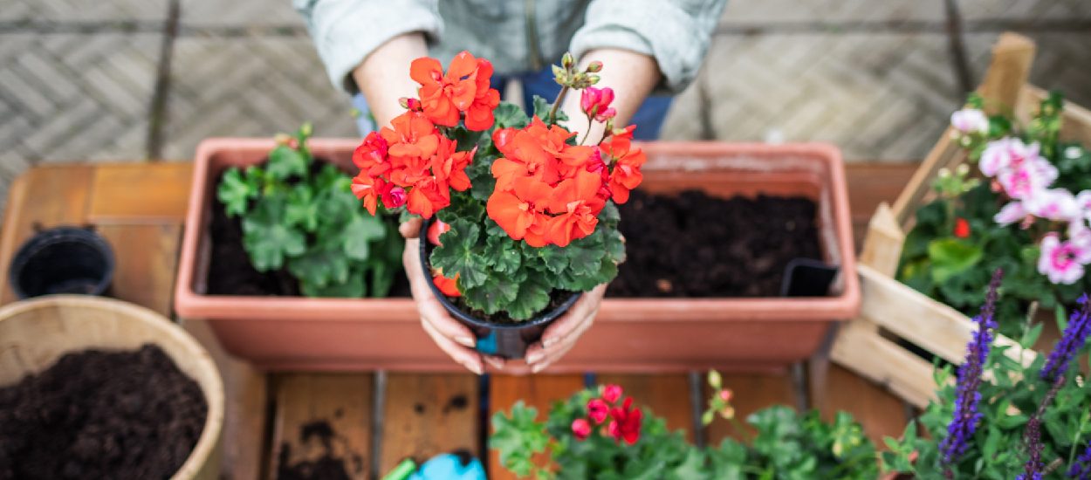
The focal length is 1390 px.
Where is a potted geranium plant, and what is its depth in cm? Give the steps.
Position in the image: (503, 195)
Opposite edges: (411, 66), (575, 298)
Size in the image = sqrt((575 - 411)^2 + (298 - 66)^2) = 284 px
Actual size ≈ 17.1 cm
Distance = focal length * actual size / size in the image = 1390 * 17.1 / 284 = 83.7 cm
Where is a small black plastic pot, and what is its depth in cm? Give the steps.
Position in the image: (490, 331)
Opposite edges: (420, 264), (536, 341)
Size in the image = sqrt((536 - 420)^2 + (341 - 264)^2) = 139 px
Actual size ≈ 9.8 cm
Distance = focal length * actual size / size in the image = 1390 * 9.8 / 139 = 98.0 cm
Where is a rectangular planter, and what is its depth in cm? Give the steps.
Position in the image: (616, 318)
Opposite edges: (174, 302), (851, 264)
Size in the image = sqrt((851 - 174)^2 + (302 - 264)^2) = 678 px
Actual size ≈ 59.2 cm
Distance = focal length * actual size / size in the image = 1390 * 59.2 / 678 = 121.4 cm
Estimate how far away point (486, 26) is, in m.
1.164
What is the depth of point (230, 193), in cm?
121.6
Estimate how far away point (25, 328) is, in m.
1.141
